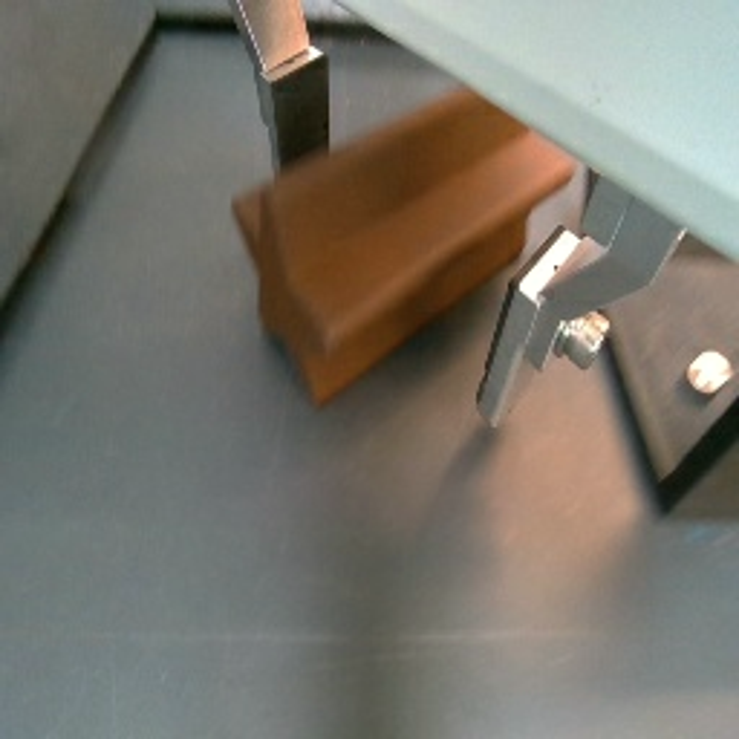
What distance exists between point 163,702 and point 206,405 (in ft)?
0.205

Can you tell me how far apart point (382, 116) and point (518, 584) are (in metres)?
0.179

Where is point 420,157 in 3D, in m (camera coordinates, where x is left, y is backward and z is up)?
(-0.017, -0.132, 0.047)

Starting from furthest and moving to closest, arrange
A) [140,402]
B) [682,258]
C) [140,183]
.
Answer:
[140,183], [682,258], [140,402]

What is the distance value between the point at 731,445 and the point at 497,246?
83 mm

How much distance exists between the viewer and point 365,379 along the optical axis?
149mm

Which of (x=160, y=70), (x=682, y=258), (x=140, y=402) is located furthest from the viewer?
(x=160, y=70)

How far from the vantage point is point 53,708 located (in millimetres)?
101

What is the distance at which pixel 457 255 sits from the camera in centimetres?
13.1

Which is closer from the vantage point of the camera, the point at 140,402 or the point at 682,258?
the point at 140,402

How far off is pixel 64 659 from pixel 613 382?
0.169 meters

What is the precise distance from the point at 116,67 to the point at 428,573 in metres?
0.228

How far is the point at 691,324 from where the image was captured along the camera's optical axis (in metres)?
0.156

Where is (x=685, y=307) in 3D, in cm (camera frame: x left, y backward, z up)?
(-11.6, -16.0, 1.8)

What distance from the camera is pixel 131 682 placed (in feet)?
0.341

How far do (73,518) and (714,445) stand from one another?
16.6 cm

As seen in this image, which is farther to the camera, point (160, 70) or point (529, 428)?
point (160, 70)

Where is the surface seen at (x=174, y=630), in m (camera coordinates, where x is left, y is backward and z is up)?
(0.046, -0.110, -0.047)

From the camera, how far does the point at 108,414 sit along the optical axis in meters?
0.138

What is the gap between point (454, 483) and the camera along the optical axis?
13.2 cm

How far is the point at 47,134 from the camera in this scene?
179 millimetres

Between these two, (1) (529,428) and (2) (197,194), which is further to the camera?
(2) (197,194)

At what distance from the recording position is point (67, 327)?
154 millimetres
